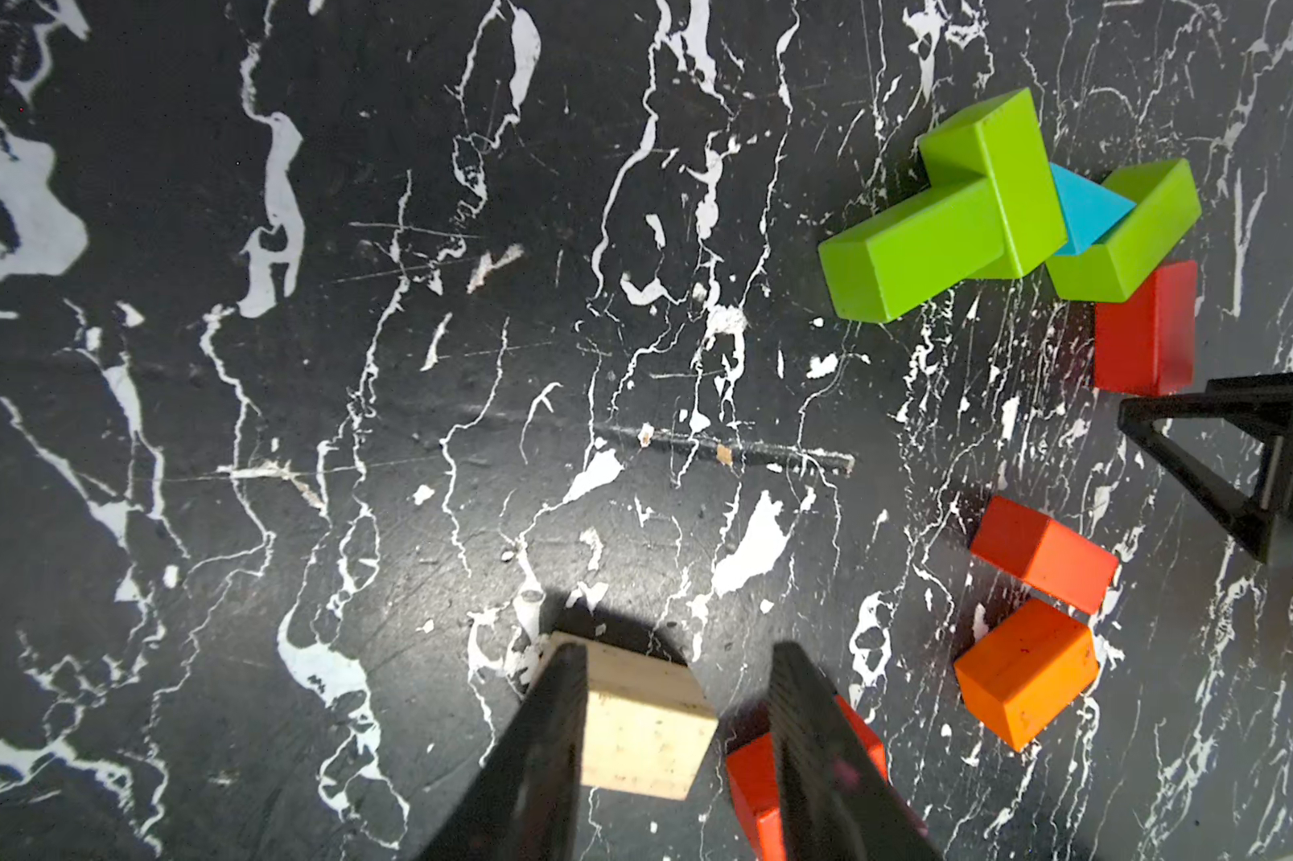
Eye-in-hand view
- the orange brick at (1029,668) actual length: 6.5 cm
- sensor-to-orange brick at (1029,668) distance: 25.2 cm
